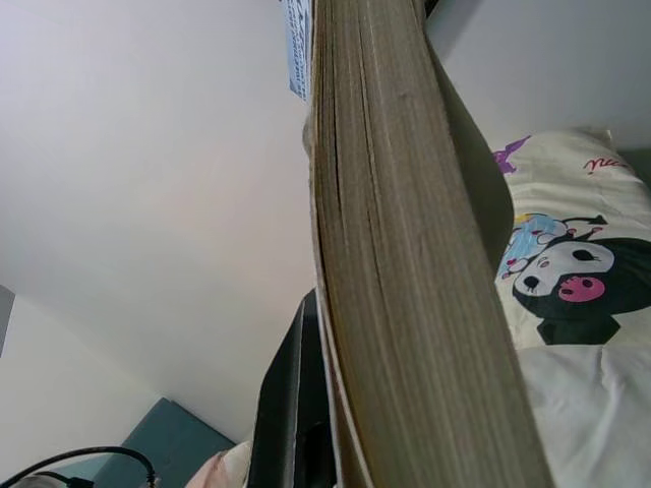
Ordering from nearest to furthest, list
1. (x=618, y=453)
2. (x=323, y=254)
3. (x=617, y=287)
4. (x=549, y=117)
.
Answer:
(x=323, y=254) → (x=618, y=453) → (x=617, y=287) → (x=549, y=117)

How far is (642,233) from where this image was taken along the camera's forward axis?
444 millimetres

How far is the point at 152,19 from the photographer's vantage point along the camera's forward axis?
0.926 meters

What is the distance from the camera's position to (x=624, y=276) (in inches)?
15.75

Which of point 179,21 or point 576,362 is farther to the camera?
point 179,21

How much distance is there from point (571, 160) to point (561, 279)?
13.29 inches

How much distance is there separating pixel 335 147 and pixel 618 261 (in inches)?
17.83

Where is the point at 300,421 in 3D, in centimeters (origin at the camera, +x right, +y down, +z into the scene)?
(-0.4, 3.2, 7.0)

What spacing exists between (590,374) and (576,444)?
0.214ft

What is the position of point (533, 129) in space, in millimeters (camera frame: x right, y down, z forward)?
(450, -233, 868)

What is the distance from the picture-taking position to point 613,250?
1.421 feet

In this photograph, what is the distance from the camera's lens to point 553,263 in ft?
1.494

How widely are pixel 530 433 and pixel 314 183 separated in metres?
0.057

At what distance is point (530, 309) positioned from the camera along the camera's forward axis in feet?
1.396

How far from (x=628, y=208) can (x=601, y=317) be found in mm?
201

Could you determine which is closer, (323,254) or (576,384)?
(323,254)

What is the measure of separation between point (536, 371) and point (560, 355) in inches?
1.03

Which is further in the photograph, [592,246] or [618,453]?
[592,246]

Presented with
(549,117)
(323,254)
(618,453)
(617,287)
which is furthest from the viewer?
(549,117)

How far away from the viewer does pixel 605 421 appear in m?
0.284

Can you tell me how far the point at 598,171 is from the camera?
1.971 ft

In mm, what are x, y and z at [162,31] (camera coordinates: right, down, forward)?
(-370, -477, 934)

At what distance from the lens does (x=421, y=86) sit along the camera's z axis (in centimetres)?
8.6
